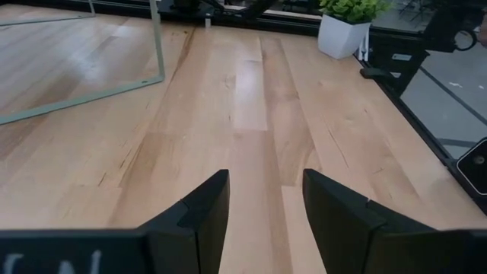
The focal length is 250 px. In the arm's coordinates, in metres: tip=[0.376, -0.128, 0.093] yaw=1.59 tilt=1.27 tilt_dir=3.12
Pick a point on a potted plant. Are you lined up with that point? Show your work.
Potted plant: pixel (348, 14)
Where the gripper would land, going straight down: below the picture
Error right in the picture ~ 0.166 m
Error up in the picture ~ 0.390 m
Picture right, in the arm's axes = (cos(yaw), sin(yaw)) = (cos(1.59), sin(1.59)) = (-0.019, 1.000)
Picture up, in the arm's axes = (-sin(yaw), cos(yaw)) = (-1.000, -0.019)
Move = error right * picture right + error up * picture up = 0.166 * (-0.019, 1.000) + 0.390 * (-1.000, -0.019) = (-0.393, 0.159) m
New position = tip + move = (0.376, -0.128) + (-0.393, 0.159) = (-0.017, 0.031) m
Length of the move = sqrt((-0.393)**2 + 0.159**2) = 0.424 m
Lined up (within 0.02 m)? 0.424 >= 0.02, so no
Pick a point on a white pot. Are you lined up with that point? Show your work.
White pot: pixel (340, 36)
Where the gripper would land, going straight down: below the picture
Error right in the picture ~ 0.166 m
Error up in the picture ~ 0.393 m
Picture right, in the arm's axes = (cos(yaw), sin(yaw)) = (cos(1.59), sin(1.59)) = (-0.019, 1.000)
Picture up, in the arm's axes = (-sin(yaw), cos(yaw)) = (-1.000, -0.019)
Move = error right * picture right + error up * picture up = 0.166 * (-0.019, 1.000) + 0.393 * (-1.000, -0.019) = (-0.396, 0.159) m
New position = tip + move = (0.376, -0.128) + (-0.396, 0.159) = (-0.020, 0.031) m
Length of the move = sqrt((-0.396)**2 + 0.159**2) = 0.427 m
Lined up (within 0.02 m)? 0.427 >= 0.02, so no
